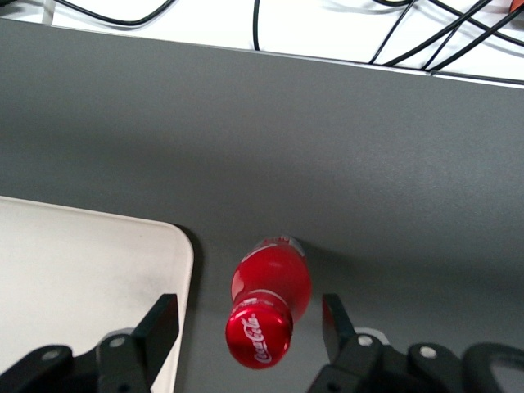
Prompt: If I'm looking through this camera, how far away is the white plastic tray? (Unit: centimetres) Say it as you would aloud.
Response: Thirty-two centimetres

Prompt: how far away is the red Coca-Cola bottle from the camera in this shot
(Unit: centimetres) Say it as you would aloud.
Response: Sixteen centimetres

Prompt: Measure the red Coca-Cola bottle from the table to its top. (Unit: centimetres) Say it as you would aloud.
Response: Eighteen centimetres

